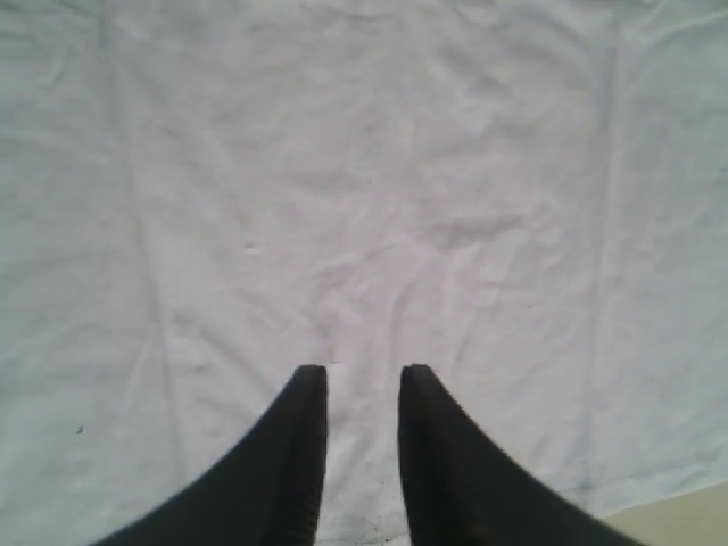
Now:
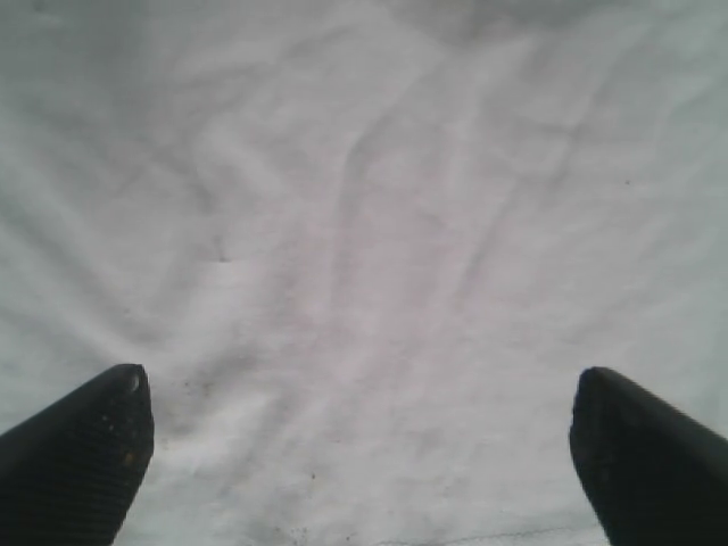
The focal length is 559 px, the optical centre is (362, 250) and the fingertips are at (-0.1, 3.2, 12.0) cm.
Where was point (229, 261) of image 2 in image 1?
[336, 363]
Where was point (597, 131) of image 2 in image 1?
[513, 282]
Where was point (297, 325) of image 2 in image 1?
[371, 395]
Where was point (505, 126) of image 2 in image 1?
[468, 284]
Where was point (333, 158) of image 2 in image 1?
[387, 305]
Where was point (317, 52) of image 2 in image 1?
[378, 256]
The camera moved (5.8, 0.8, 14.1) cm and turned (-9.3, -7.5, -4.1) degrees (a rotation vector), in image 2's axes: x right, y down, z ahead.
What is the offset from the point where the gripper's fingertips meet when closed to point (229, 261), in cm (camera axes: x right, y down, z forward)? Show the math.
Match in image 1: (336, 363)
Lens distortion: small
With the camera's turn undone = (336, 363) rotated by (9.3, 7.5, 4.1) degrees = (405, 271)
Parallax in x = 405 - 229 = 176 px
Pixels from centre = 405 - 362 = 43 px
Depth = (focal length * move right - pixels from centre * move ahead) / parallax = (559 * 5.8 - 43 * 14.1) / 176 = (3242.2 - 606.3) / 176 = 2635.9 / 176 = 15.0 cm
Right of the camera = (x - centre x) * depth / focal length = (229 - 362) * 15.0 / 559 = -3.6 cm
Down from the camera = (y - centre y) * depth / focal length = (261 - 250) * 15.0 / 559 = 0.3 cm
Offset = (right, down, depth) - fingertips = (-3.6, 0.3, 15.0) - (-0.1, 3.2, 12.0) = (-3.5, -2.9, 3.0) cm
Would the fingertips close on that exact spot? no
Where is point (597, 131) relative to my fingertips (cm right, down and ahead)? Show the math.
Match in image 1: (513, 282)
Lens distortion: small
With the camera's turn undone = (513, 282) rotated by (9.3, 7.5, 4.1) degrees = (596, 204)
Parallax in y = 204 - 131 = 73 px
Pixels from centre = 204 - 250 = -46 px
Depth = (focal length * move down - pixels from centre * move ahead) / parallax = (559 * 0.8 - (-46) * 14.1) / 73 = (447.2 - (-648.6)) / 73 = 1095.8 / 73 = 15.0 cm
Right of the camera = (x - centre x) * depth / focal length = (597 - 362) * 15.0 / 559 = 6.3 cm
Down from the camera = (y - centre y) * depth / focal length = (131 - 250) * 15.0 / 559 = -3.2 cm
Offset = (right, down, depth) - fingertips = (6.3, -3.2, 15.0) - (-0.1, 3.2, 12.0) = (6.4, -6.4, 3.0) cm
Would the fingertips close on that exact spot? no
